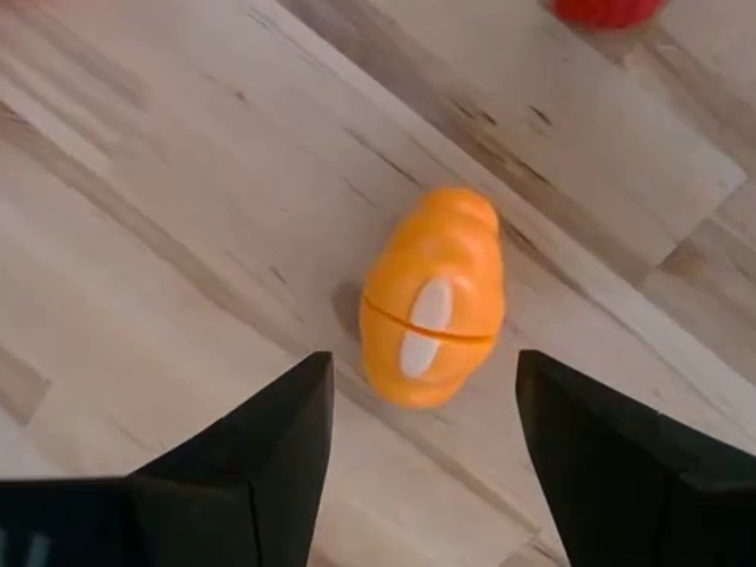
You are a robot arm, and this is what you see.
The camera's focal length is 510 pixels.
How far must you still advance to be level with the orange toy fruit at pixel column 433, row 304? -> 34 mm.
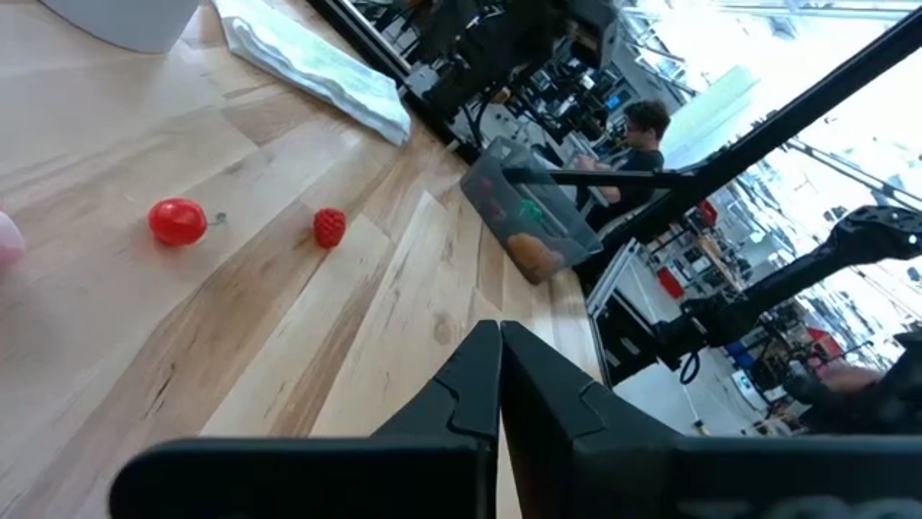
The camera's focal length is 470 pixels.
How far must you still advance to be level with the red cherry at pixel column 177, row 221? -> 127 mm.
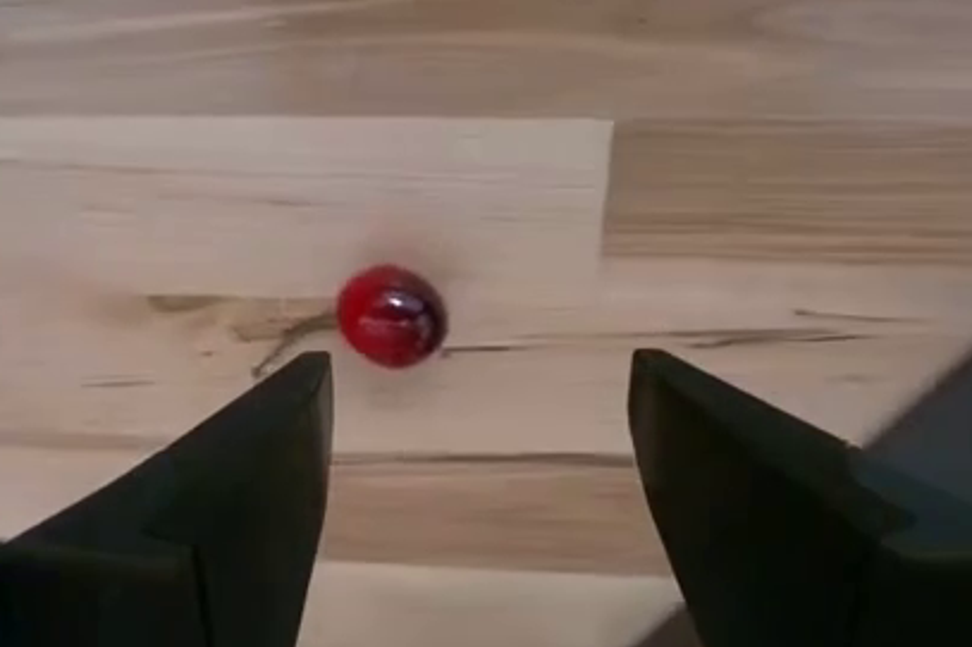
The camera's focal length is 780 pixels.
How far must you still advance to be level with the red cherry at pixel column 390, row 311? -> 53 mm.
